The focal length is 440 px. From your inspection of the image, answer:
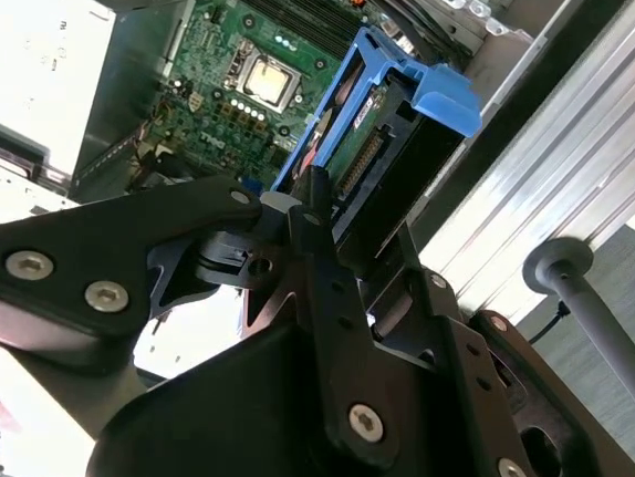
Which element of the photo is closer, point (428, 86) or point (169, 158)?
point (428, 86)

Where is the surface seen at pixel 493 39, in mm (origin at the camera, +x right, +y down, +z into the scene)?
(155, -175, 384)

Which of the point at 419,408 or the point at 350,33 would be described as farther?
the point at 350,33

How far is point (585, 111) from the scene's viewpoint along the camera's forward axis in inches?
17.44

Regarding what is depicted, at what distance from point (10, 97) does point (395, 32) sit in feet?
0.94

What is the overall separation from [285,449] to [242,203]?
0.207 ft

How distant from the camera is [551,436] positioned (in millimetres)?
96

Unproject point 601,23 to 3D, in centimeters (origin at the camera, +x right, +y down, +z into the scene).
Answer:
(16.1, -12.2, 24.9)

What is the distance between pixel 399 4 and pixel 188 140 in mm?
248

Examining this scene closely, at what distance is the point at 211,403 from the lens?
0.06 meters

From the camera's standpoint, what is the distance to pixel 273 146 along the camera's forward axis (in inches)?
18.06

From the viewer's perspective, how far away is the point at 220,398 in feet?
0.21

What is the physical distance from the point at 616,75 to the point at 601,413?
2.16m

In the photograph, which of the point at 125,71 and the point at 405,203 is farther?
the point at 125,71

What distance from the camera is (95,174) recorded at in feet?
1.23

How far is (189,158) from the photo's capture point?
0.47 m

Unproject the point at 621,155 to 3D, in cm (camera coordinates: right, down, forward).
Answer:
(32.4, -8.9, 46.7)

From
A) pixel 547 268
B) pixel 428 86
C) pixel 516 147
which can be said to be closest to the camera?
pixel 428 86

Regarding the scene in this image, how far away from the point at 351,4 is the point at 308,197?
310 mm

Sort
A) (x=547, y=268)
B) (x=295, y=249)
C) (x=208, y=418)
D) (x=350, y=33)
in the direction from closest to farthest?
(x=208, y=418) < (x=295, y=249) < (x=350, y=33) < (x=547, y=268)

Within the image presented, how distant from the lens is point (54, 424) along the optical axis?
0.209 ft

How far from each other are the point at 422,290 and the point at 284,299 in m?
0.04

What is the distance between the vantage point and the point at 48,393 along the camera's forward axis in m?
0.06
